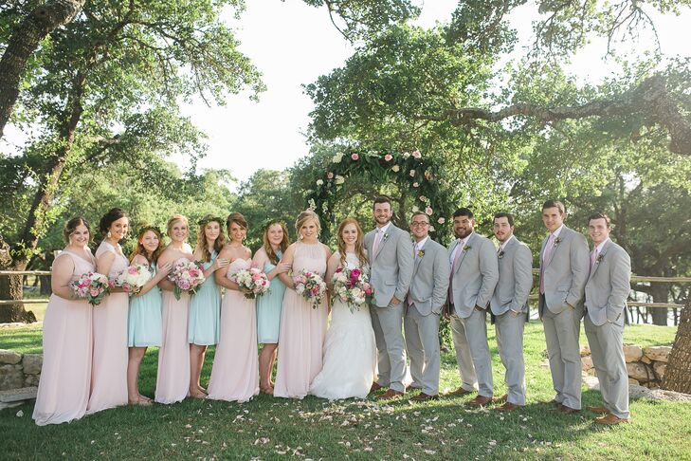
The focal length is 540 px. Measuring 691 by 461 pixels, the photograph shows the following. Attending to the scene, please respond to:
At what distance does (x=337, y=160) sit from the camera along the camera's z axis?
8914 millimetres

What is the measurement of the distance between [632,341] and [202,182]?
13.9 m

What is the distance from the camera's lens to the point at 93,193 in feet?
79.5

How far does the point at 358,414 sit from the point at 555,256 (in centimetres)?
295

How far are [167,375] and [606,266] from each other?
17.7 feet

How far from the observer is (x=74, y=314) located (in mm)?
6270

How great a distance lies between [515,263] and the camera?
663 cm

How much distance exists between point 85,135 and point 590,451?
51.9 feet

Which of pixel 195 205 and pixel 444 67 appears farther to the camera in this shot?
pixel 195 205

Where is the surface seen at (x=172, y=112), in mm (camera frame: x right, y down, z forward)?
(-5795, -3964, 18281)

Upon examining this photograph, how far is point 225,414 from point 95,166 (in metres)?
14.7

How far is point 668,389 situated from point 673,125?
4.67 metres

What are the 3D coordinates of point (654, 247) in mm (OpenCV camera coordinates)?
(15260, 819, 26875)

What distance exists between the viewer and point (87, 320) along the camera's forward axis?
6.36 metres

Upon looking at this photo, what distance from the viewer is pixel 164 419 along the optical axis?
6059 millimetres

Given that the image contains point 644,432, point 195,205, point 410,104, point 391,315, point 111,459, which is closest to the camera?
point 111,459

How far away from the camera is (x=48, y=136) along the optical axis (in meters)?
15.8

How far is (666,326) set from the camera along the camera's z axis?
1812 cm

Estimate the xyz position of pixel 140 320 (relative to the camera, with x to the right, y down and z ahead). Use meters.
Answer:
(-2.53, 1.11, 6.73)

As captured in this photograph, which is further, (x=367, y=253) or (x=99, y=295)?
(x=367, y=253)

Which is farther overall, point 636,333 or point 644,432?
point 636,333

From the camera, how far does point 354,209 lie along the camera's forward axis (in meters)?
23.5

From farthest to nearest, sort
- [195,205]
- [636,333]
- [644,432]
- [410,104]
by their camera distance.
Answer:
[195,205], [636,333], [410,104], [644,432]
